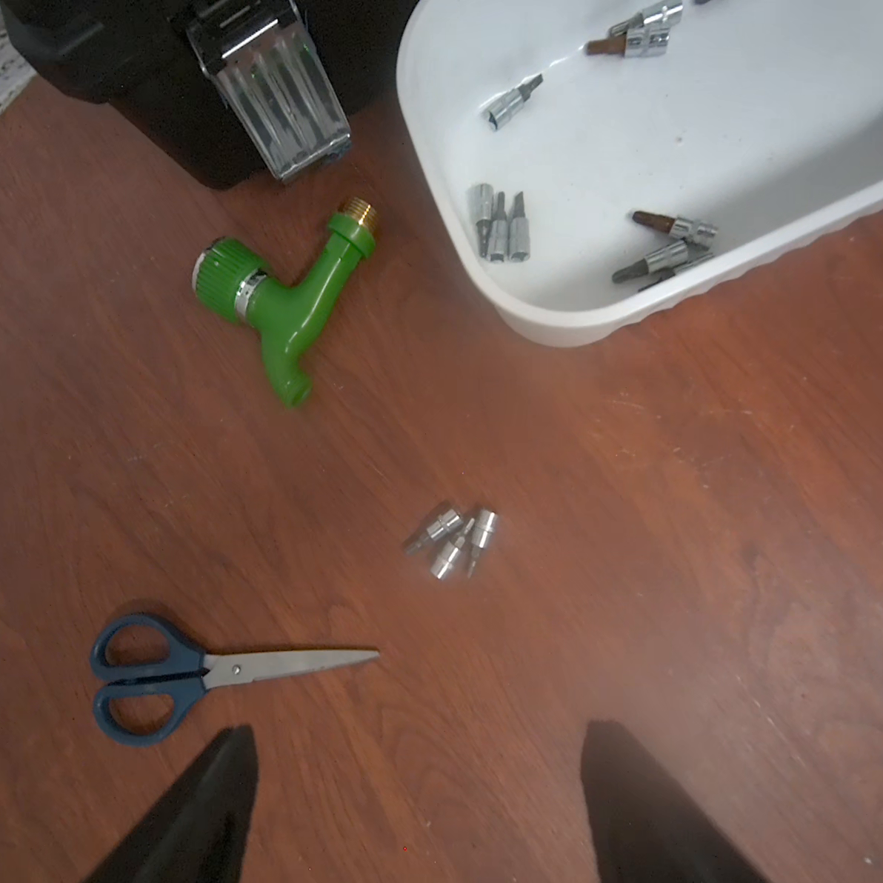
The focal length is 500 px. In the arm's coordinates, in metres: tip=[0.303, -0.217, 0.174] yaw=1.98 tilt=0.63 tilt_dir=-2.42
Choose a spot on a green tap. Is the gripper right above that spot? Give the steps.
Green tap: pixel (233, 282)
Where the gripper would land: (493, 604)
Error right in the picture ≈ -0.130 m
Error up in the picture ≈ 0.157 m
Picture right, in the arm's axes = (cos(yaw), sin(yaw)) = (cos(1.98), sin(1.98)) = (-0.398, 0.917)
Picture up, in the arm's axes = (-sin(yaw), cos(yaw)) = (-0.917, -0.398)
Move = error right × picture right + error up × picture up = -0.130 × (-0.398, 0.917) + 0.157 × (-0.917, -0.398) = (-0.092, -0.182) m
Target = tip + move = (0.303, -0.217) + (-0.092, -0.182) = (0.211, -0.399) m
Distance to move = √((-0.092)² + (-0.182)²) = 0.204 m
Lined up (within 0.02 m)? 0.204 ≥ 0.02, so no
